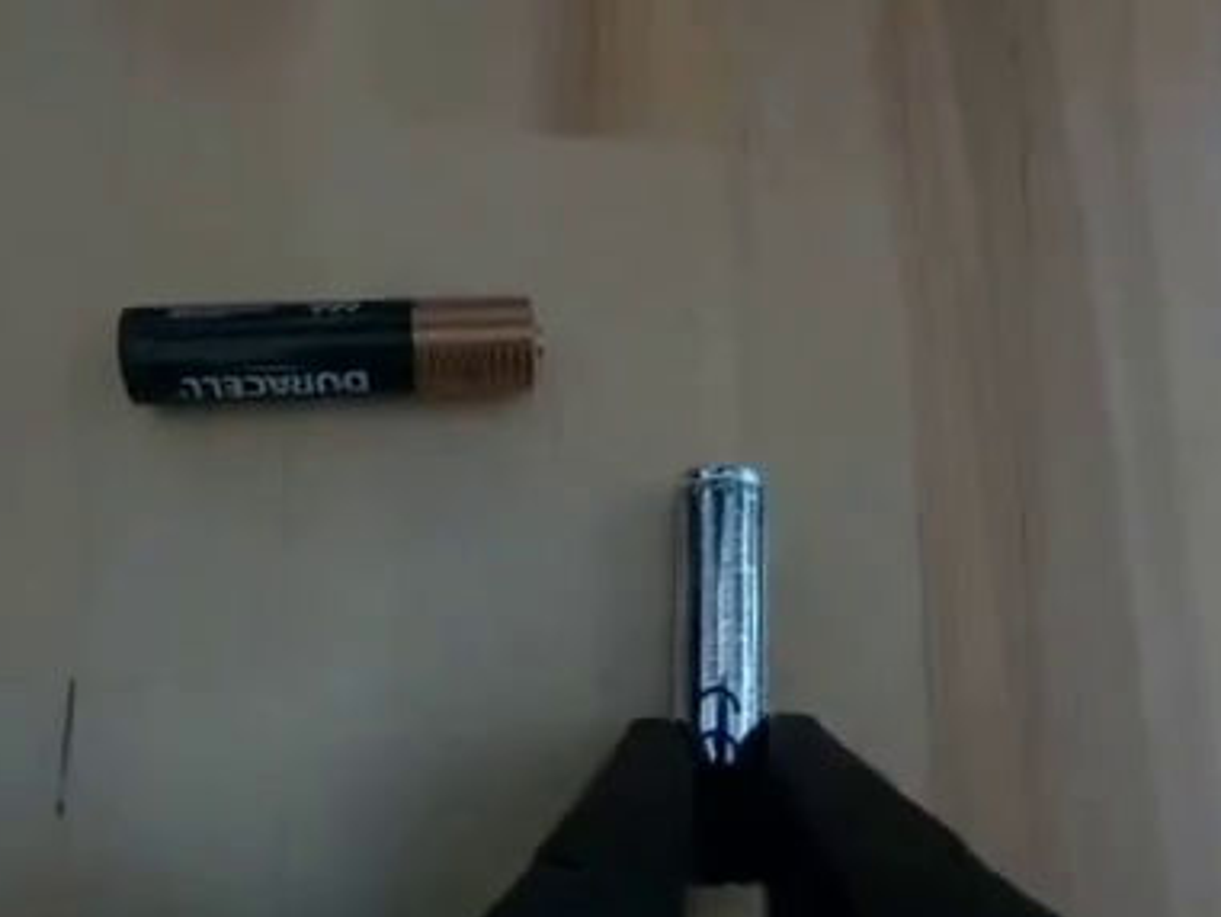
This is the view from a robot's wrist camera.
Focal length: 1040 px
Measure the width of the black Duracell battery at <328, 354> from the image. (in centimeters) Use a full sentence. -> To grasp the black Duracell battery at <328, 354>, the gripper must open about 1.0 centimeters.
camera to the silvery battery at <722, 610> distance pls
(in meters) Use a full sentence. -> Seen from the camera, the silvery battery at <722, 610> lies at a depth of 0.109 meters.
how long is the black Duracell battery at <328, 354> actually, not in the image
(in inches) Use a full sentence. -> The real-world length of the black Duracell battery at <328, 354> comes to approximately 1.7 inches.
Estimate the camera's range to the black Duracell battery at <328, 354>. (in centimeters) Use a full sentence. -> The black Duracell battery at <328, 354> lies at roughly 10.8 centimeters from the camera.
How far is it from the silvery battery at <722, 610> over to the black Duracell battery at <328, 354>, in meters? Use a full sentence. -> The distance of the silvery battery at <722, 610> from the black Duracell battery at <328, 354> is about 0.049 meters.
